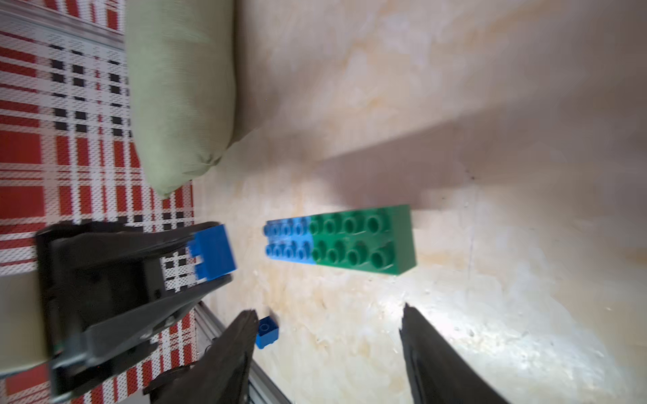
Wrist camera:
The range from the camera to the point at (122,295) is 153 mm.
The distance between the camera and the point at (208,86) comes out to 311 mm.
The camera is separated from the point at (323,247) by 147 mm.
Seen from the camera, the point at (556,120) lies at a depth of 123 mm.
In camera coordinates, the point at (554,126) has a depth of 123 mm.
The depth of the point at (283,175) exceeds that of the point at (72,287) by 181 mm.
